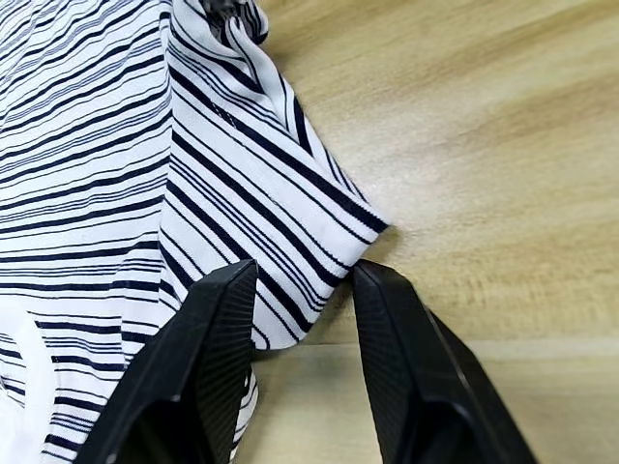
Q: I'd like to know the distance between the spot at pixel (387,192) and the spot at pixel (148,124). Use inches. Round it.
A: Straight line: 5 inches.
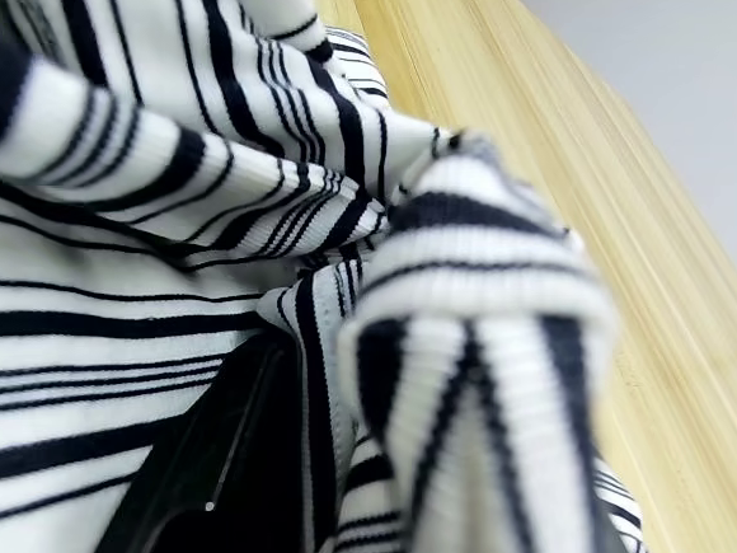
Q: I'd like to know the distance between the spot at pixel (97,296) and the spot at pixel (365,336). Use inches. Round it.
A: Straight line: 2 inches.
